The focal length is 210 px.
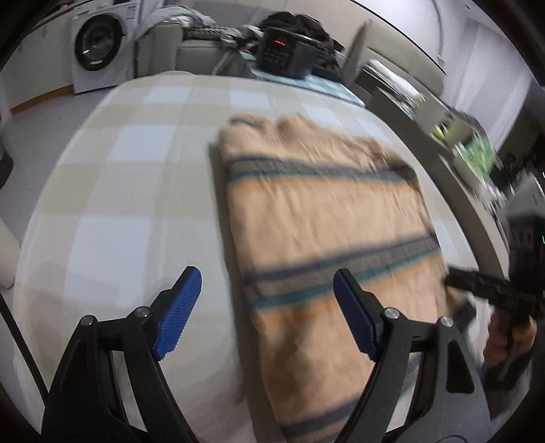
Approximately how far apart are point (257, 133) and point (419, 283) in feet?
0.849

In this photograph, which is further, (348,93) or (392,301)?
(348,93)

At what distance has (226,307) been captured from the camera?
14.0 cm

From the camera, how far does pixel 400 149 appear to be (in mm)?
438

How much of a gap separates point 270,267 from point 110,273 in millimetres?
127

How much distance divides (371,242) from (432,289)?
107mm

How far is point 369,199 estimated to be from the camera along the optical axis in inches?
9.10

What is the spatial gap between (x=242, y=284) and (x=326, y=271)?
66mm

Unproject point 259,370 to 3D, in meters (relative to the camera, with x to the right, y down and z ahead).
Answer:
(-0.005, 0.109, 0.117)

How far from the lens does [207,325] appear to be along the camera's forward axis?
0.421 feet

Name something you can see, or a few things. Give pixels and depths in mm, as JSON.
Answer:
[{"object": "checked table", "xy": [129, 177], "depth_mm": 181}, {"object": "sofa", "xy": [201, 51], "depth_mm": 1096}]

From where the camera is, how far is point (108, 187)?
0.165 m

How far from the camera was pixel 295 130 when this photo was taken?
26.5cm

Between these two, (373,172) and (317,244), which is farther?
(373,172)

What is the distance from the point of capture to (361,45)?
1.688m

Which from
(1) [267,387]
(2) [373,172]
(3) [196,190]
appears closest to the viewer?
(1) [267,387]

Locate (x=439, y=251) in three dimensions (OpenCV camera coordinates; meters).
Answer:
(0.243, 0.052, 0.218)

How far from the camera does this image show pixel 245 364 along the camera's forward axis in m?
0.118
